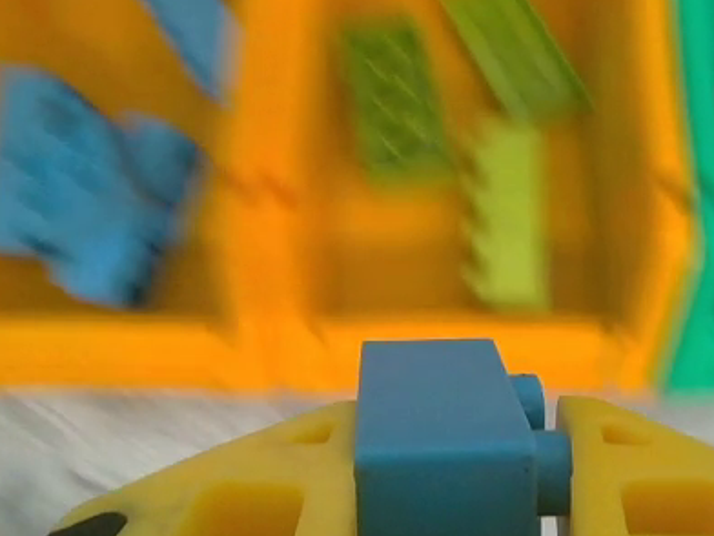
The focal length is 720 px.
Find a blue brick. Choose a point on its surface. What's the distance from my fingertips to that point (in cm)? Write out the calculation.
Where the fingertips would meet: pixel (461, 443), depth ≈ 9.3 cm
Blue brick: pixel (445, 438), depth ≈ 6.6 cm
Forward = object depth - fingertip depth = 6.6 - 9.3 = -2.7 cm
Right of the fingertips ≈ -0.2 cm
Down from the fingertips ≈ -1.1 cm
Distance = √(forward² + right² + down²) = √((-2.7)² + (-0.2)² + (-1.1)²) = 2.9 cm
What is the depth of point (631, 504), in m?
0.068
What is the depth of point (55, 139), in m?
0.240
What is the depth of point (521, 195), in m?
0.245
